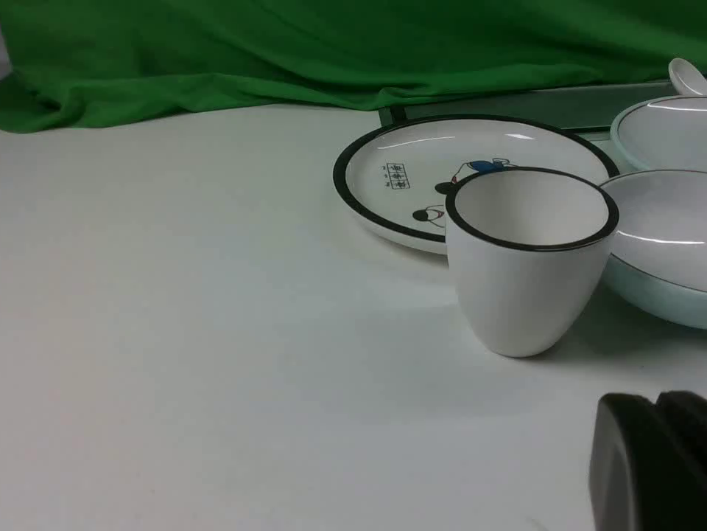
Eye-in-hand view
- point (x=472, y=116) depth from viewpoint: 19.7 in
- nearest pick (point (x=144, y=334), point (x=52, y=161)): Point (x=144, y=334)
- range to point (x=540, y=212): 12.8 in
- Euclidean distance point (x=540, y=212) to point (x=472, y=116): 7.8 in
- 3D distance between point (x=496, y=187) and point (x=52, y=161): 14.1 in
